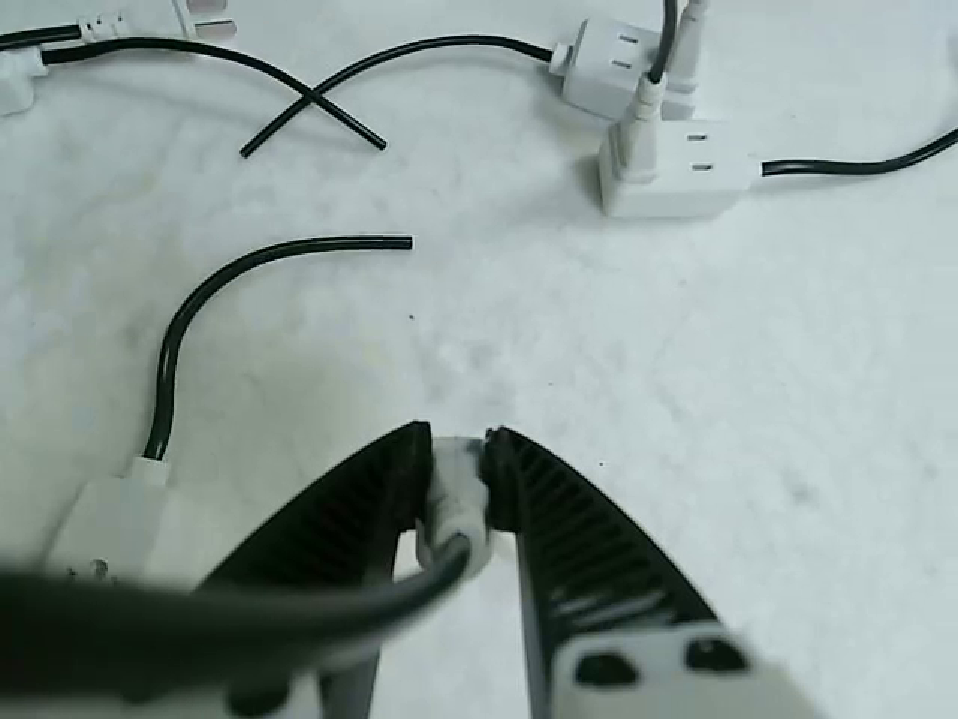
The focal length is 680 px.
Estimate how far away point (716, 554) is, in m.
0.211
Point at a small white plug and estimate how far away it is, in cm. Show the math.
Position in the image: (27, 60)
Edge pixels: (23, 50), (23, 110)
Size in pixels = 110 - 50 = 60 px
True size: about 2.1 cm
Depth = focal length * true size / size in pixels = 680 * 2.1 / 60 = 23.8 cm
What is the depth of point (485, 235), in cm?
24.3
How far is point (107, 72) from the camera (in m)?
0.259
